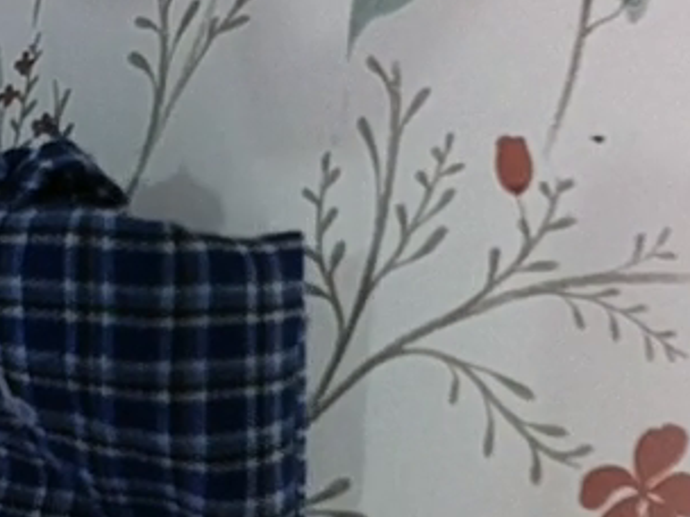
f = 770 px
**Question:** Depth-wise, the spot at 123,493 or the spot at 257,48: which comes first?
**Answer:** The spot at 123,493

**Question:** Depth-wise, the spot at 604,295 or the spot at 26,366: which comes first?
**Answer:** The spot at 26,366

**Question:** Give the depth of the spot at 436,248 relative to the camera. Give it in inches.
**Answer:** Approx. 4.1in

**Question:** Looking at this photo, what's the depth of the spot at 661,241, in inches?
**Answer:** Approx. 3.9in

